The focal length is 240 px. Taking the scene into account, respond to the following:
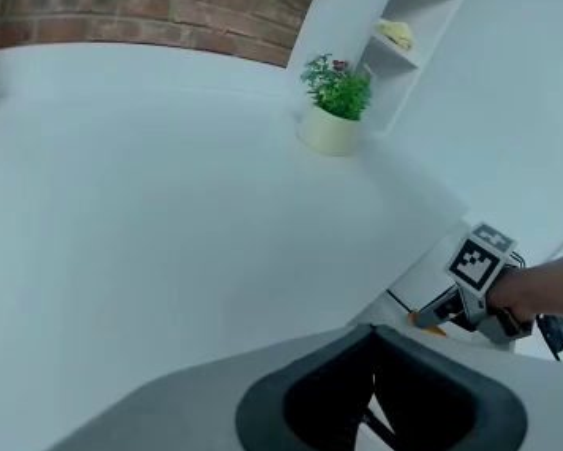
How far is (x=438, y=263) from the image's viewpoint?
0.480 meters

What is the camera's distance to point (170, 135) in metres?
0.357

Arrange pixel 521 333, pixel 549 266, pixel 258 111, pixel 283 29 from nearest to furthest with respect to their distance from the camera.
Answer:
pixel 549 266 < pixel 521 333 < pixel 258 111 < pixel 283 29

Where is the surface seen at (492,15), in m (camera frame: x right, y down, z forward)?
(0.671, -0.768, 0.432)

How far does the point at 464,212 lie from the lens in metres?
0.453

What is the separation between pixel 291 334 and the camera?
190 mm

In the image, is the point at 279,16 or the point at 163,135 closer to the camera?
the point at 163,135

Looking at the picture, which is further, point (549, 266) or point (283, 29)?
point (283, 29)

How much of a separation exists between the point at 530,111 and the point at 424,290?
746mm

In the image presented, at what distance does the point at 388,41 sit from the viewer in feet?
1.375

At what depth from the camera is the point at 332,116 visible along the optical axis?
0.406 m

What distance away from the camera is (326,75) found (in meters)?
0.384

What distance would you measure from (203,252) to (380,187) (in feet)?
1.075

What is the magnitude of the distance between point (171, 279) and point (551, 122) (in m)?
1.043

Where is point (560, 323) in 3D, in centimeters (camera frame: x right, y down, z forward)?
(119.8, 51.0, 56.3)

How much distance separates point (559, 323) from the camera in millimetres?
565

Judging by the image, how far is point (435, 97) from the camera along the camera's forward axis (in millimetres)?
711

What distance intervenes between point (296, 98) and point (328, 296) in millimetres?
550

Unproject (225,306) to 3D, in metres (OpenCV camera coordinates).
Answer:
(-0.047, 0.064, 0.198)

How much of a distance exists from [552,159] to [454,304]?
2.465 ft

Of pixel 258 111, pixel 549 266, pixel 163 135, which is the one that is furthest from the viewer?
pixel 258 111

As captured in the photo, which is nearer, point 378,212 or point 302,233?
point 302,233

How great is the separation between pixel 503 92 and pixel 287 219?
0.885 metres
